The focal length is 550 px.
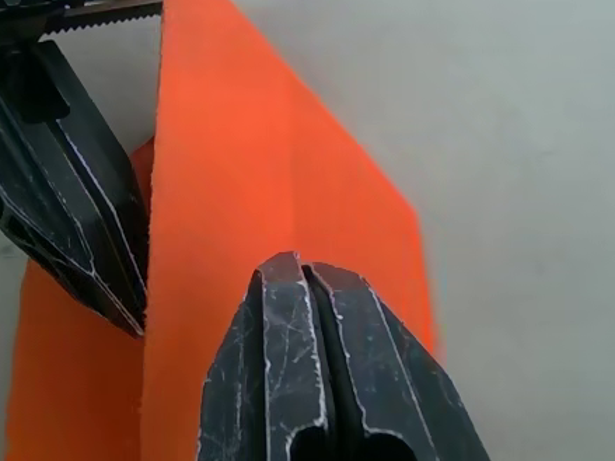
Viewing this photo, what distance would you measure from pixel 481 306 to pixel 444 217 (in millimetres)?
26

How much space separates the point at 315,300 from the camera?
77 mm

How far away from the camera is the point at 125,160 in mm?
128

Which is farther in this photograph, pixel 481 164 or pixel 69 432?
pixel 481 164

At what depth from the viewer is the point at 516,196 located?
16.0 centimetres

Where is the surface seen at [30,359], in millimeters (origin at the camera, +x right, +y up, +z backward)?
(-72, -34, -139)

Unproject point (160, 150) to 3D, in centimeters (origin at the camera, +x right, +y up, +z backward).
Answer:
(-3.0, 1.6, -10.8)

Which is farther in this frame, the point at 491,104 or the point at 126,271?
the point at 491,104

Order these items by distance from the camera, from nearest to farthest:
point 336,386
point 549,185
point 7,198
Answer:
1. point 336,386
2. point 7,198
3. point 549,185

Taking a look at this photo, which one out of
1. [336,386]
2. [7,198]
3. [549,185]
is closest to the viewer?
[336,386]

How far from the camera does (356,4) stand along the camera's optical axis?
18.7 cm

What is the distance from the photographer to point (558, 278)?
5.92 inches

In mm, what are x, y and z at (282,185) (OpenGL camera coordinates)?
(-6, 11, -134)

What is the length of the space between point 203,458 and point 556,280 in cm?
12.0

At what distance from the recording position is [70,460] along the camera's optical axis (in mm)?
130

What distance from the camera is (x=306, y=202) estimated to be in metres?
0.138

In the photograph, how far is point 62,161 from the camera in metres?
0.119

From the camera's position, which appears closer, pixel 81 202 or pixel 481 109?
pixel 81 202

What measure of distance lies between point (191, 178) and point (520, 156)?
102 millimetres

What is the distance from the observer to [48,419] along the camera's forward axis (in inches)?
5.25

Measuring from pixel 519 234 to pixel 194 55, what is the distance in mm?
99

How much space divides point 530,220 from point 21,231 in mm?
131

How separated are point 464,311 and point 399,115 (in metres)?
0.062
